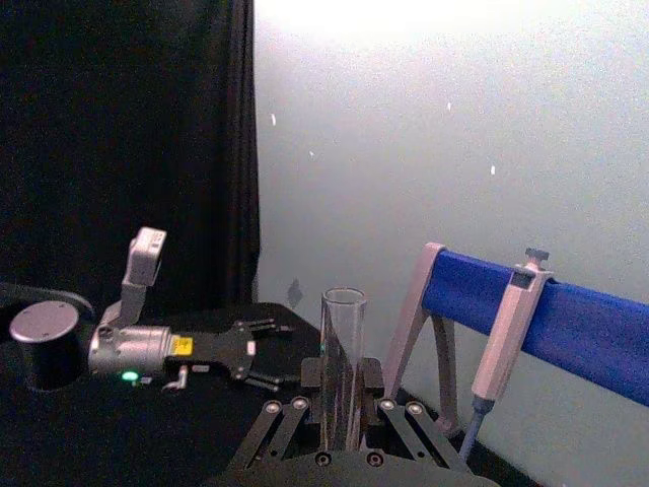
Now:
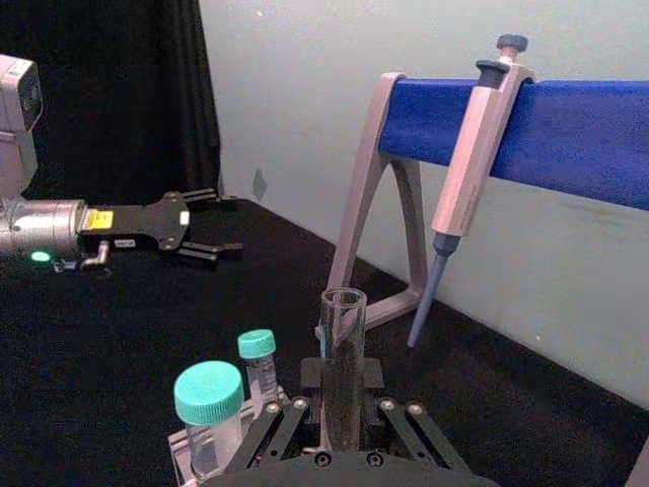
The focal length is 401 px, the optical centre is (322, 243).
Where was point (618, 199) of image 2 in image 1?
[627, 393]
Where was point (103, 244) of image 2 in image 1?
[183, 368]
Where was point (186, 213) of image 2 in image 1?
[252, 343]
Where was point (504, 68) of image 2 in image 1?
[531, 275]
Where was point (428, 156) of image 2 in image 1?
[467, 321]
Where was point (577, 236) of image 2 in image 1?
[595, 394]
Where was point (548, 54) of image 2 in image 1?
[563, 240]
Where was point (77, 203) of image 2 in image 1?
[166, 330]
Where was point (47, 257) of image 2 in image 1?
[135, 376]
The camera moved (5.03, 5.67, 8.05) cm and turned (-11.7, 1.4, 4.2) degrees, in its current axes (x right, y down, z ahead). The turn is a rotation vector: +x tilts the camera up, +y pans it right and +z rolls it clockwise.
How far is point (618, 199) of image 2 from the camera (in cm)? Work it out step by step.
Match in image 1: (627, 393)
Lens distortion: small
With the camera's turn undone = (627, 393) rotated by (11.7, -1.4, -4.2) degrees = (605, 283)
Disparity in y = 283 − 199 = 84 px
Pixels from centre = 283 − 243 = 40 px
Depth = (focal length × move down − pixels from centre × move ahead) ÷ disparity = (401 × 5.67 − 40 × 8.05) ÷ 84 = (2273.67 − 322) ÷ 84 = 1951.67 ÷ 84 = 23.2 cm
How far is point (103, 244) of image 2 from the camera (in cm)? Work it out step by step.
Match in image 1: (183, 368)
Lens distortion: small
With the camera's turn undone = (183, 368) rotated by (11.7, -1.4, -4.2) degrees = (185, 293)
Disparity in x = 185 − 103 = 82 px
Pixels from centre = 185 − 322 = -137 px
Depth = (focal length × move right − pixels from centre × move ahead) ÷ disparity = (401 × 5.03 − (-137) × 8.05) ÷ 82 = (2017.03 − (-1102.85)) ÷ 82 = 3119.88 ÷ 82 = 38.0 cm
